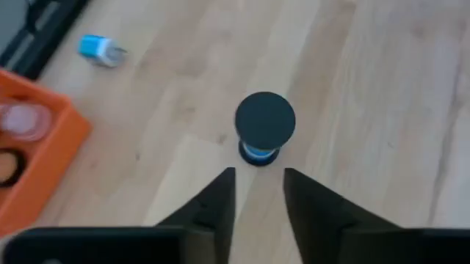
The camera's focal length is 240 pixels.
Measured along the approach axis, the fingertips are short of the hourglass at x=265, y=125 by 70 mm.
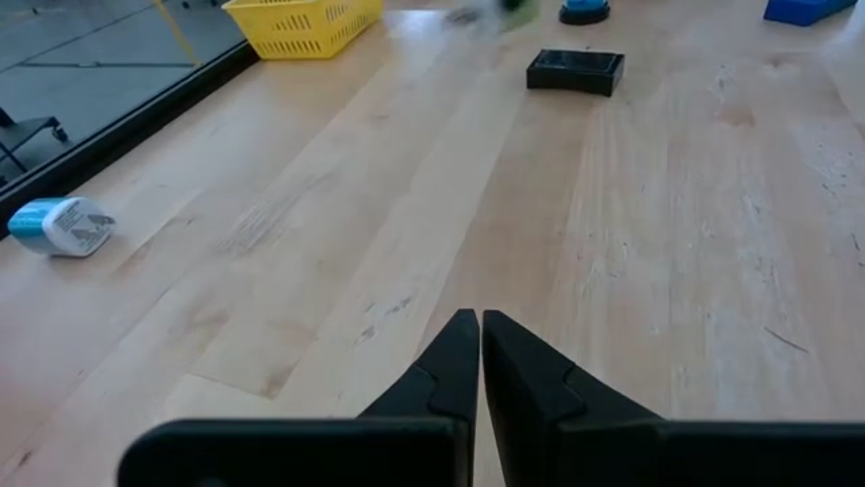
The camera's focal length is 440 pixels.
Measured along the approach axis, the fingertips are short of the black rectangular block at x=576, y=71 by 228 mm.
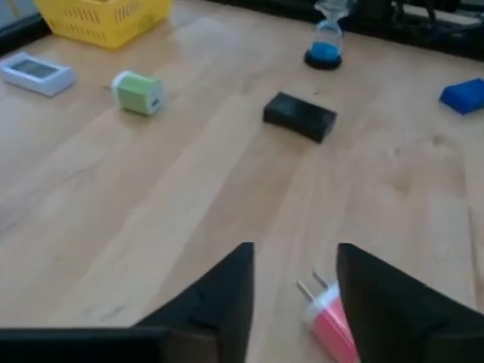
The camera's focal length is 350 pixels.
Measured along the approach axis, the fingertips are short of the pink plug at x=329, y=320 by 45 mm.
